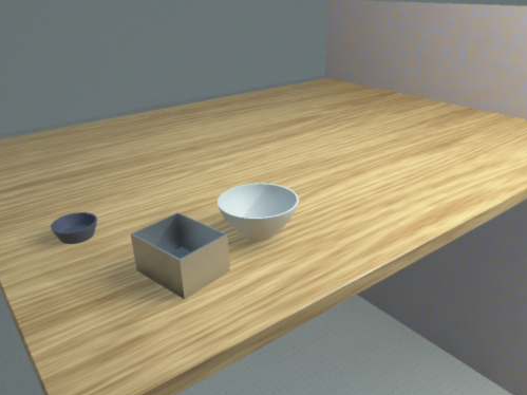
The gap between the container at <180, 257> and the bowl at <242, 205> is 4.2 cm.
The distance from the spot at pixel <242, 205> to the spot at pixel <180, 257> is 14.5 cm.
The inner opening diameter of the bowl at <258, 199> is 12.3 cm.
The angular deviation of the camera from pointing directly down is 65°.
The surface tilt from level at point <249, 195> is 64°.
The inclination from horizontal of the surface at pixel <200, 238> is 90°.
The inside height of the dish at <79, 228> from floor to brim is 1.9 cm.
